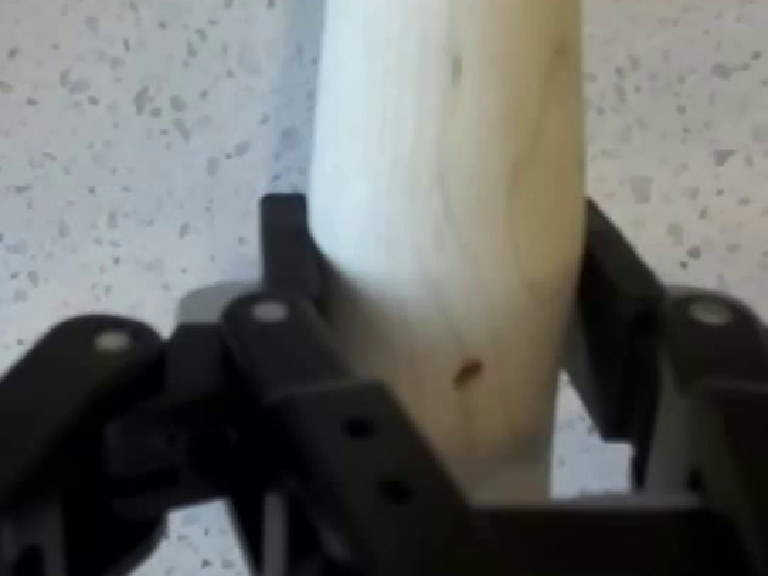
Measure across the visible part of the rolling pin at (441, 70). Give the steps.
Physical size: about 3.8 cm
Opposite edges: (319, 70), (580, 70)
Apparent size = 580 - 319 = 261 px
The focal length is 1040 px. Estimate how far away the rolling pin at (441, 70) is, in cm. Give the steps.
Depth = focal length * physical size / apparent size = 1040 * 3.8 / 261 = 15.1 cm
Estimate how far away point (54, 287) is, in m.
0.20
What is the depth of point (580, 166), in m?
0.15
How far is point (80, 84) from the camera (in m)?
0.20
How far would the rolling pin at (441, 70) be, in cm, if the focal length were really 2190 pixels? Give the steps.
Depth = focal length * physical size / apparent size = 2190 * 3.8 / 261 = 31.9 cm
